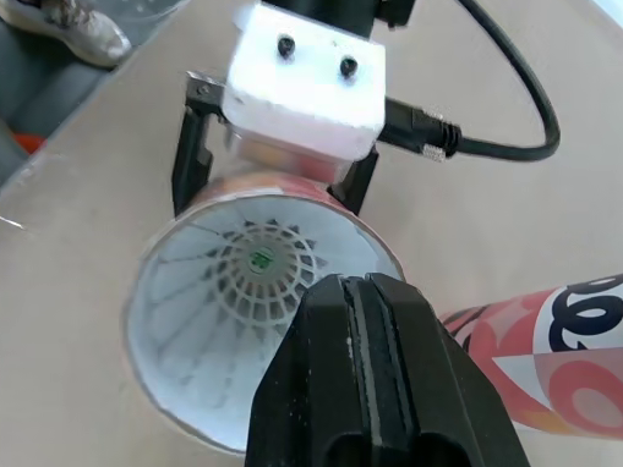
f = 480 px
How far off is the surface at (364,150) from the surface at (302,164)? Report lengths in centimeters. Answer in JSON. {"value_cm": 2.2}
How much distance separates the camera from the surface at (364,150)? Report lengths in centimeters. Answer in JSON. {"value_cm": 14.6}
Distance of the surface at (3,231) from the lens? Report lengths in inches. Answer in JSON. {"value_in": 9.1}
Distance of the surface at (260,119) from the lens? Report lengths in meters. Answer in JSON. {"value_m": 0.140}
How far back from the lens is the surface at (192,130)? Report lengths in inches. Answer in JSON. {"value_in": 8.1}
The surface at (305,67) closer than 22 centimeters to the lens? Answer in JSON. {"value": true}
